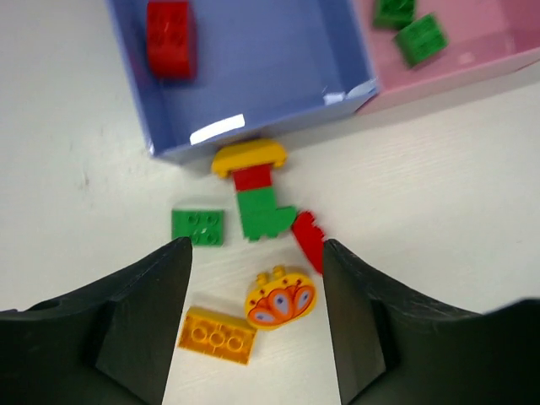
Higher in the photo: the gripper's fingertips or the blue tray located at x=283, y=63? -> the blue tray located at x=283, y=63
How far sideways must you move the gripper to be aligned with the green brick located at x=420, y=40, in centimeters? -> 13.5 centimeters to the right
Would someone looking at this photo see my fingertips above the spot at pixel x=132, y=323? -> yes
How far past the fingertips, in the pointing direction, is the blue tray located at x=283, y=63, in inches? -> 8.2 inches
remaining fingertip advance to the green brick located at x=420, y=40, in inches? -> 8.1 inches
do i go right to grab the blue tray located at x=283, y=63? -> yes
